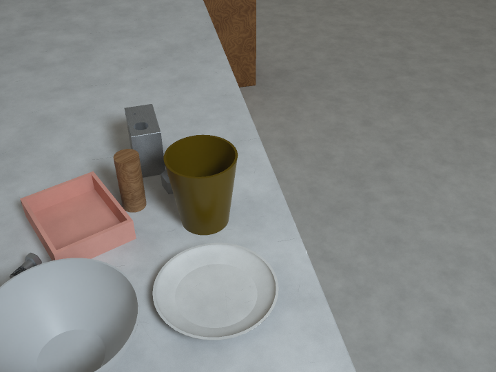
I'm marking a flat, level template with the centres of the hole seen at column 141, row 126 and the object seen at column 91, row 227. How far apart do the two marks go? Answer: 0.15 m.
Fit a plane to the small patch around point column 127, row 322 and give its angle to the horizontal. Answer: 57°.
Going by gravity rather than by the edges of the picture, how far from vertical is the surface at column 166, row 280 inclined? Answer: 62°.
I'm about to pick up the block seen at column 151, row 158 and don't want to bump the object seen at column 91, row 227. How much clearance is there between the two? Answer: 0.06 m.
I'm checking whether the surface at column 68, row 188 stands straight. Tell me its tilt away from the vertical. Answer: 0°.
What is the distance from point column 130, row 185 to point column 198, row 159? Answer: 0.09 m.
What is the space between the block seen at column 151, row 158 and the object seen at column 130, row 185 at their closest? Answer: 0.04 m.
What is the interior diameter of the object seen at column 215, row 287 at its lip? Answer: 0.14 m.
